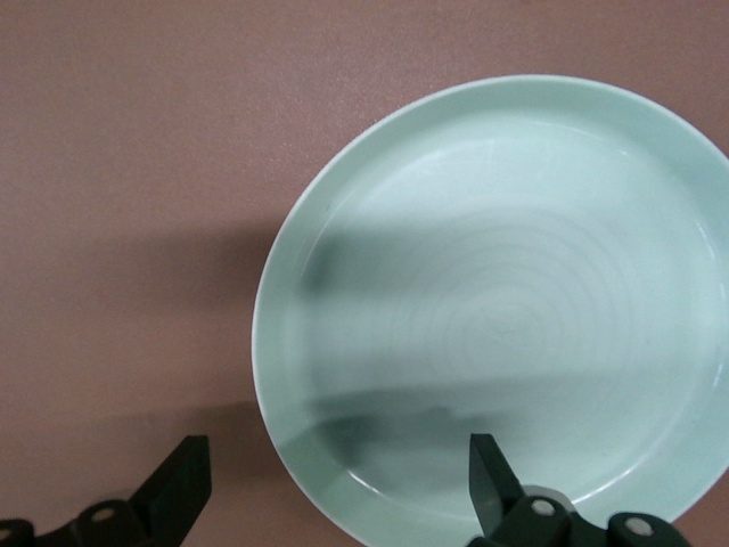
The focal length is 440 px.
**depth of point (x=141, y=108)
Use centimetres. No need to be exact. Tell me briefly.**
Maybe 15 centimeters.

**depth of point (x=416, y=156)
Use centimetres. No need to be exact. Tell me briefly.**
Maybe 15 centimeters.

**depth of point (x=13, y=274)
Use centimetres. No need to be exact. Tell me briefly.**
Maybe 16 centimeters.

**depth of point (x=663, y=508)
Use centimetres. No need to be exact. Tell me briefly.**
Maybe 18 centimeters.

**depth of point (x=59, y=218)
Use centimetres. No need to be exact. Tell me briefly.**
Maybe 16 centimeters.

**depth of point (x=501, y=430)
Use centimetres. No need to be exact. Tell me briefly.**
Maybe 18 centimeters.

